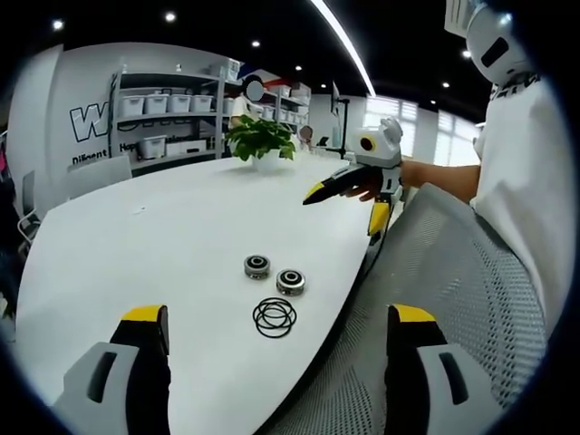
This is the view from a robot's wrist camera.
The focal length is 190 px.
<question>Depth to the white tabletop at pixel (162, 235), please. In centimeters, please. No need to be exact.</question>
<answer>37 centimeters</answer>
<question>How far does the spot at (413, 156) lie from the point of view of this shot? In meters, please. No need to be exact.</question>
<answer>4.37 meters</answer>
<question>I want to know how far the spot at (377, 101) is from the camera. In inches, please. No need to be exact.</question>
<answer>172 inches</answer>
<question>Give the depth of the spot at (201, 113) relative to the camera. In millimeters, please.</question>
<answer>1993 millimeters</answer>
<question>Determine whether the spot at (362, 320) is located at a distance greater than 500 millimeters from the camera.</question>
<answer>no</answer>
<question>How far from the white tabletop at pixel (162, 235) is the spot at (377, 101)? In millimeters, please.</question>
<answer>6090 millimeters</answer>
